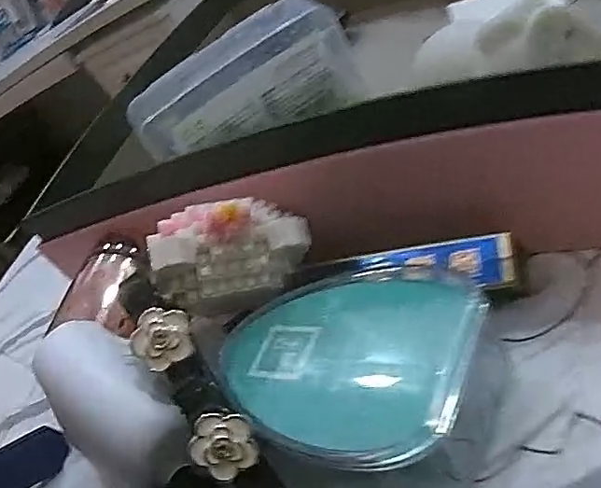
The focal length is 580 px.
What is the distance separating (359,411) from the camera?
118 millimetres

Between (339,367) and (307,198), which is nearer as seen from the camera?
(339,367)

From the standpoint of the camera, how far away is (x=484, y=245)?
0.490ft

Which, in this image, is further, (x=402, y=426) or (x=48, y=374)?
(x=48, y=374)

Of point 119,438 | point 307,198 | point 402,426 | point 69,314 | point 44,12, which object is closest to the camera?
point 402,426

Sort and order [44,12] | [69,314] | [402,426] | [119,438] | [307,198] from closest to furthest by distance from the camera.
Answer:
[402,426] < [119,438] < [307,198] < [69,314] < [44,12]

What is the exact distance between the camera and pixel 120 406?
13.8 cm

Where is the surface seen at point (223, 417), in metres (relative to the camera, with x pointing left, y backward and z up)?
(0.018, -0.128, -0.039)

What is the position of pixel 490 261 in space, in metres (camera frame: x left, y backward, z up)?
(-0.050, -0.148, -0.004)

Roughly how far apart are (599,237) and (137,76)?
24.6 cm

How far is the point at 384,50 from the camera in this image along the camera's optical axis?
298 millimetres

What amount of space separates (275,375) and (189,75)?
13.8cm

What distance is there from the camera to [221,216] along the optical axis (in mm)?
148

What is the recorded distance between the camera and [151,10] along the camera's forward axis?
1.06 m

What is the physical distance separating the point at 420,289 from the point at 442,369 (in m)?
0.03

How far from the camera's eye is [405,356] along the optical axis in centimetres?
12.2

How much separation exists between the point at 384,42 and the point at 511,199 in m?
0.19

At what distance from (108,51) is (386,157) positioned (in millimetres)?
1194

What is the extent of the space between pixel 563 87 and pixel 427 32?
188 millimetres

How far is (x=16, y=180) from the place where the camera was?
69.33 inches

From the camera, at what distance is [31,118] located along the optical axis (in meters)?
1.81

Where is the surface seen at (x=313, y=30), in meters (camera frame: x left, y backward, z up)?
(-0.003, -0.221, 0.087)

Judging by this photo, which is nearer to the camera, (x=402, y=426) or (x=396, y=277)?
(x=402, y=426)
